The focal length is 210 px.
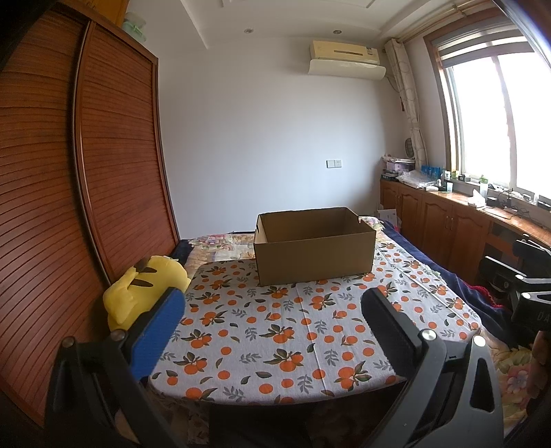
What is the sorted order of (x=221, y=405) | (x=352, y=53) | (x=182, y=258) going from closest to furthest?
(x=221, y=405) < (x=182, y=258) < (x=352, y=53)

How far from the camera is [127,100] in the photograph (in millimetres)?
731

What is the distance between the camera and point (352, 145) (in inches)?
84.06

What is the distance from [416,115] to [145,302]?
2.647 metres

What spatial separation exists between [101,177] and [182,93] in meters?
1.781

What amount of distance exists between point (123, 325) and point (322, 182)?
2.194m

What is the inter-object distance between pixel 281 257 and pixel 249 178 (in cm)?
182.7

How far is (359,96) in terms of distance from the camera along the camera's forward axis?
1934 mm

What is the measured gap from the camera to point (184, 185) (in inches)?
85.47

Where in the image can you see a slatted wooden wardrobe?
(69, 172)

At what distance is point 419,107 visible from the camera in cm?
162.0

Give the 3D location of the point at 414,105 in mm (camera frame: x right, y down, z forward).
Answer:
(1495, -1313, 1604)

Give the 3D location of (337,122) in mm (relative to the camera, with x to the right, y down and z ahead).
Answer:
(684, -1160, 2039)

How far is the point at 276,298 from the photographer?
18.95 inches

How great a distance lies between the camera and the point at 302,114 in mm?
1998

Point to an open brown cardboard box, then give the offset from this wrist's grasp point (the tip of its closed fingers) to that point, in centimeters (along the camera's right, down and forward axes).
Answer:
(315, 246), offset (9.6, 0.9, 36.1)

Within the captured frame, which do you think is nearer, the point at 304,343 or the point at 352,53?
the point at 304,343

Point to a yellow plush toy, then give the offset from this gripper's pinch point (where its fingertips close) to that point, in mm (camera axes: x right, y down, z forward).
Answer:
(141,286), offset (-469, 170, 489)

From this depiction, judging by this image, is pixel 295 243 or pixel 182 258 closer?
pixel 295 243

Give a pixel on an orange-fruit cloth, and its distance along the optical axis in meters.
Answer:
(276, 331), 0.381 meters

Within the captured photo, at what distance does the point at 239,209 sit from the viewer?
7.582ft
